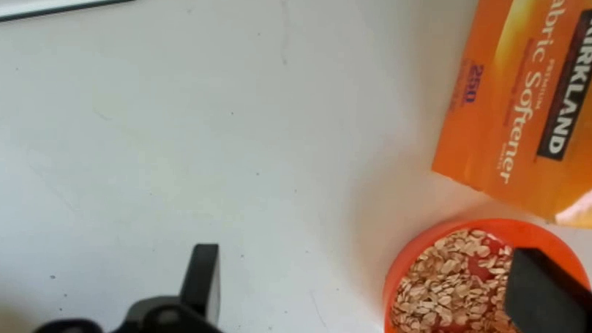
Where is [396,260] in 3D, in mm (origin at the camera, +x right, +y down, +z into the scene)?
(63, 60, 338)

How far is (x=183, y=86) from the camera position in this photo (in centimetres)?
32.1

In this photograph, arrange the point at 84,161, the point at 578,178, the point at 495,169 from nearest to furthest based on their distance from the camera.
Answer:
1. the point at 578,178
2. the point at 495,169
3. the point at 84,161

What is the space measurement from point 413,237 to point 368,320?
6.1cm

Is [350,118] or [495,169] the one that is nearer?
[495,169]

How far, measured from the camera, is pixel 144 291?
0.333 m

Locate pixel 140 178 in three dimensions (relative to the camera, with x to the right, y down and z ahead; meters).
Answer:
(-0.095, 0.007, 0.324)

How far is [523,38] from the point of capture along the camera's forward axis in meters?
0.258

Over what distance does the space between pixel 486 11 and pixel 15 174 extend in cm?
28.9

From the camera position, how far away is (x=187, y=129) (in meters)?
0.323

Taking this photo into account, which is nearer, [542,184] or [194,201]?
[542,184]

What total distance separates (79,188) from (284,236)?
0.130m

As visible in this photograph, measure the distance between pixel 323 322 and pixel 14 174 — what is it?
0.706ft

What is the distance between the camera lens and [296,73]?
0.326m

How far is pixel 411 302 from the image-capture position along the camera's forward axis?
0.335 meters

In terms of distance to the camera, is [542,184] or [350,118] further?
[350,118]

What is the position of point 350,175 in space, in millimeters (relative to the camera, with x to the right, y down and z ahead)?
(33, 6, 334)

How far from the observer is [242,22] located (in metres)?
0.322

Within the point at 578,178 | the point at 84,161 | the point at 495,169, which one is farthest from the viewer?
the point at 84,161

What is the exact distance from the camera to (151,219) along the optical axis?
327 mm

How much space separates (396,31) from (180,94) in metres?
0.133

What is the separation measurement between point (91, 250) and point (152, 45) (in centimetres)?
13.1

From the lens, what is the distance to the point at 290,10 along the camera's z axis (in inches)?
12.77
